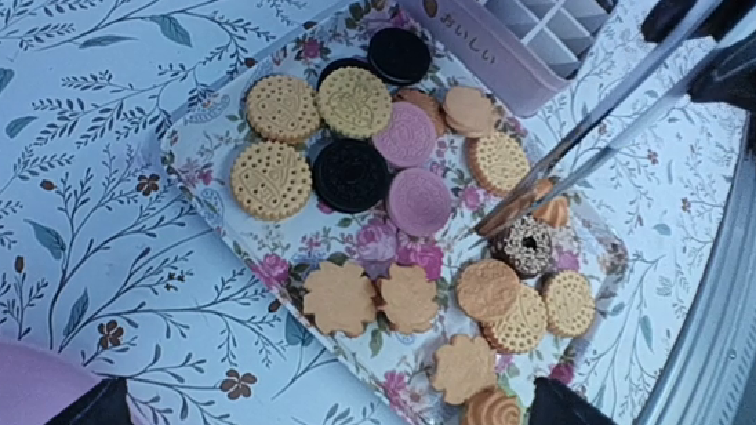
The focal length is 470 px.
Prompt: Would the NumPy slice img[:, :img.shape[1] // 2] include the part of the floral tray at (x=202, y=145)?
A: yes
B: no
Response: A

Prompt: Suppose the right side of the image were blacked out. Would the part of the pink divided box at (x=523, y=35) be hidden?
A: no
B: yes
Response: B

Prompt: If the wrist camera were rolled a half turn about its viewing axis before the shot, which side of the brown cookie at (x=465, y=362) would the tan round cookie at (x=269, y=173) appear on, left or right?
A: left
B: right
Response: B

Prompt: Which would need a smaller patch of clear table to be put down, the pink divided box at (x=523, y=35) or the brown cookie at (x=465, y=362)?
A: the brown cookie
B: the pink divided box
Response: A

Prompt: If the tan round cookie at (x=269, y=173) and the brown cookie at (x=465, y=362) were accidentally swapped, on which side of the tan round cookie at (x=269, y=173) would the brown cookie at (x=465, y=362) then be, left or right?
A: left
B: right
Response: A

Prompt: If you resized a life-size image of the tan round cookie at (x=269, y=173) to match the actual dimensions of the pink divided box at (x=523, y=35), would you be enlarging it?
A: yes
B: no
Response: A

